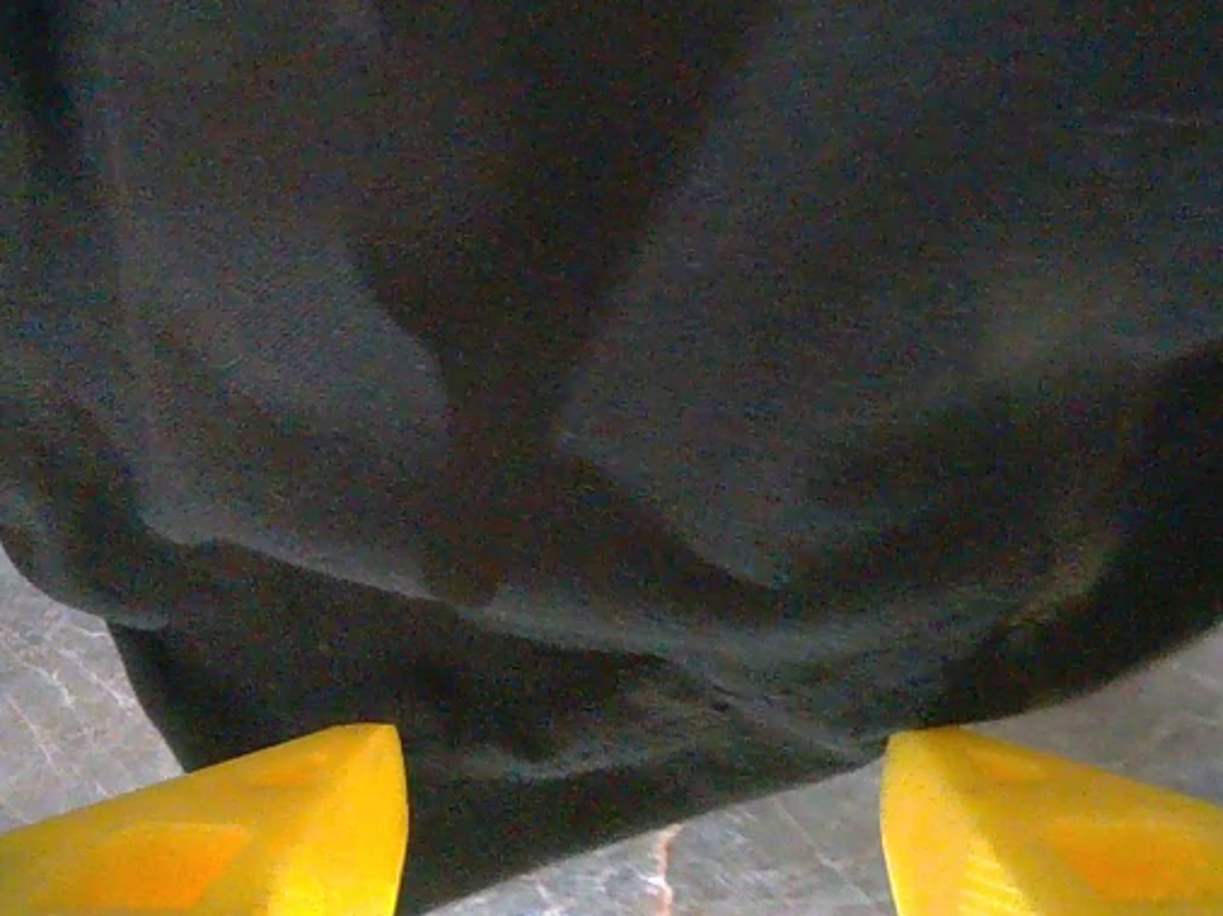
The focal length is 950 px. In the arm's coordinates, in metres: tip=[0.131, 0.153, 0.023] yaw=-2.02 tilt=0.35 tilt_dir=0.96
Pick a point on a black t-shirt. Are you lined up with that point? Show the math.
Black t-shirt: pixel (653, 322)
Spot straight below the gripper: (670, 707)
Offset right in the picture ~ 0.000 m
Offset up in the picture ~ 0.044 m
Picture right, in the arm's axes = (cos(yaw), sin(yaw)) = (cos(-2.02), sin(-2.02)) = (-0.434, -0.901)
Picture up, in the arm's axes = (-sin(yaw), cos(yaw)) = (0.901, -0.434)
Move = offset right * picture right + offset up * picture up = 0.000 * (-0.434, -0.901) + 0.044 * (0.901, -0.434) = (0.040, -0.019) m
Target = tip + move = (0.131, 0.153) + (0.040, -0.019) = (0.171, 0.134) m
Distance to move = sqrt(0.040**2 + (-0.019)**2) = 0.044 m
Lined up (within 0.02 m)? 0.044 >= 0.02, so no
